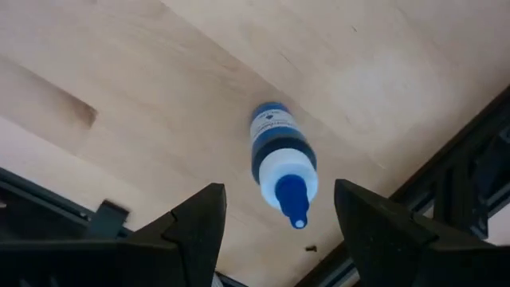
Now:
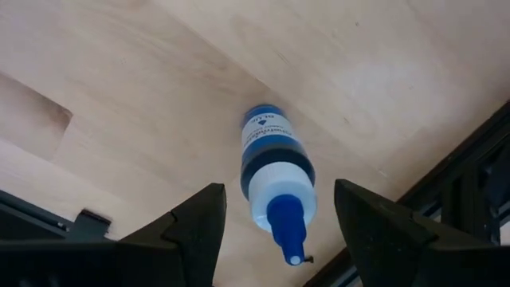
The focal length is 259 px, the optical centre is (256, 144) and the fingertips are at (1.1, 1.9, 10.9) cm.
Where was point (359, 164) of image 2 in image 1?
[359, 158]
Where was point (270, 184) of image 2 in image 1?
[278, 166]
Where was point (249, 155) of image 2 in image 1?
[258, 144]
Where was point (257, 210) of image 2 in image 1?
[266, 191]
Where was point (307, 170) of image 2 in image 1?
[309, 155]
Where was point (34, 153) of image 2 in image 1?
[62, 148]
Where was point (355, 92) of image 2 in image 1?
[352, 91]
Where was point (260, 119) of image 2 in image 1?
[268, 115]
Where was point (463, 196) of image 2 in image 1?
[454, 186]
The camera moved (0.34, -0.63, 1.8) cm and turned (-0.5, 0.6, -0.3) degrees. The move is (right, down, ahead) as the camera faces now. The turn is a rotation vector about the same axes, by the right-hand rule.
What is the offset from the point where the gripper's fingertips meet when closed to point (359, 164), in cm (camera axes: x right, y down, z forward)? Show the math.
Match in image 1: (359, 158)
Lens distortion: small
Corrected for the turn = (359, 158) rotated by (0.5, -0.6, 0.3) degrees = (356, 156)
Parallax in y = 156 - 164 = -8 px, too small to triangulate
Estimated depth ≈ 21.1 cm
Right of the camera = (x - centre x) · depth / focal length = (359 - 256) · 21.1 / 259 = 8.4 cm
Down from the camera = (y - centre y) · depth / focal length = (164 - 144) · 21.1 / 259 = 1.6 cm
Offset = (right, down, depth) - fingertips = (8.4, 1.6, 21.1) - (1.1, 1.9, 10.9) = (7.3, -0.3, 10.2) cm
Between the fingers? no
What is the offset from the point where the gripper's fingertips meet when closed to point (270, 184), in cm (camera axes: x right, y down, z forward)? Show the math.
Match in image 1: (278, 166)
Lens distortion: small
Corrected for the turn = (278, 166) rotated by (0.5, -0.6, 0.3) degrees = (275, 164)
Parallax in y = 164 - 184 = -20 px
Pixels from centre = 164 - 144 = 20 px
Depth = (focal length · move down - pixels from centre · move ahead) / parallax = (259 · (-0.63) - 20 · 1.8) / (-20) = (-163.17 - 36) / (-20) = -199.17 / (-20) = 10.0 cm
Right of the camera = (x - centre x) · depth / focal length = (270 - 256) · 10.0 / 259 = 0.5 cm
Down from the camera = (y - centre y) · depth / focal length = (184 - 144) · 10.0 / 259 = 1.5 cm
Offset = (right, down, depth) - fingertips = (0.5, 1.5, 10.0) - (1.1, 1.9, 10.9) = (-0.6, -0.4, -0.9) cm
Between the fingers? yes
